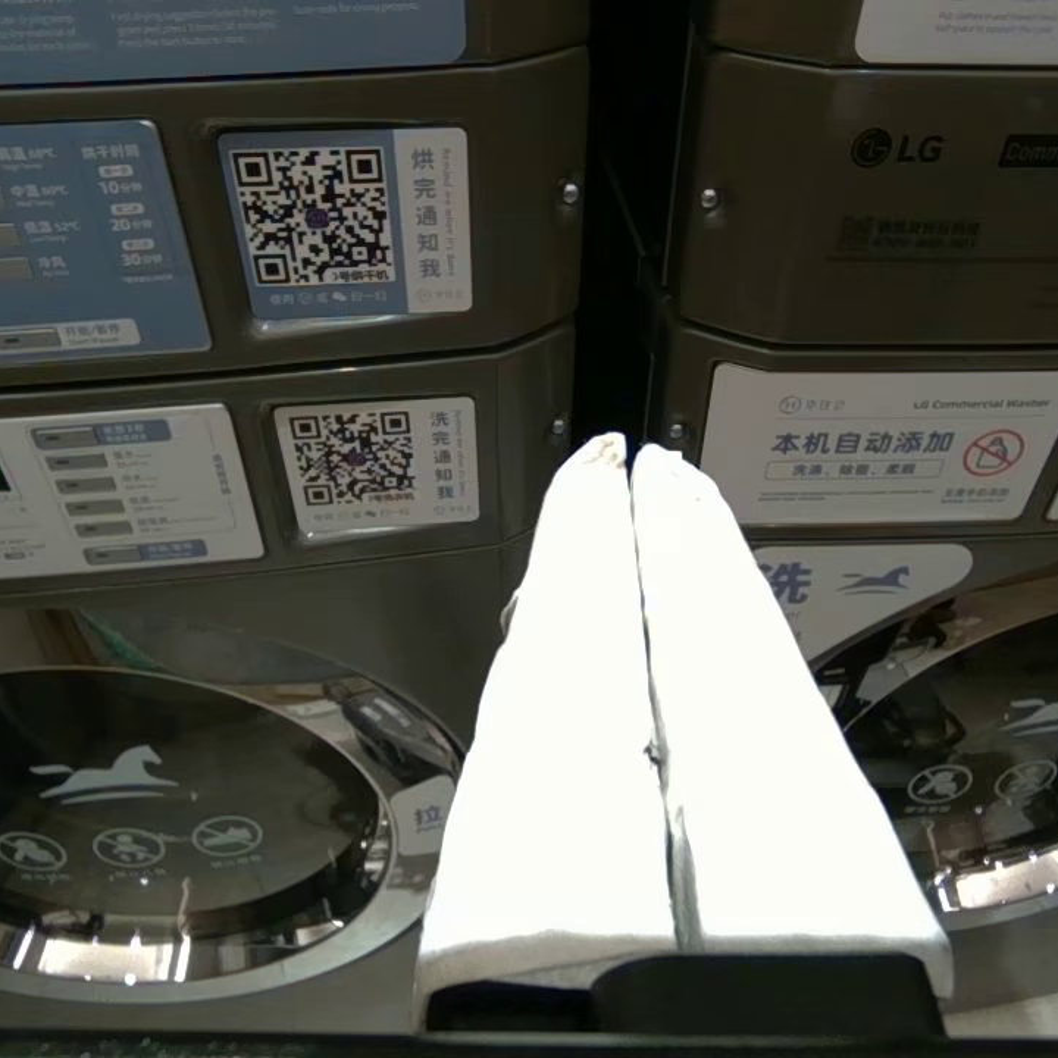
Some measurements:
Could you tell me whether the QR sticker at pixel (x=313, y=188) would fit into a gap 10 centimetres wide?
yes

When you look at this photo, can you tell me which of the two, the QR sticker at pixel (x=313, y=188) or the red prohibition sign at pixel (x=992, y=453), is positioned farther away from the camera that took it?
the red prohibition sign

distance from the red prohibition sign at pixel (x=992, y=453) to the QR sticker at pixel (x=313, y=188) (cm)?
38.9 centimetres

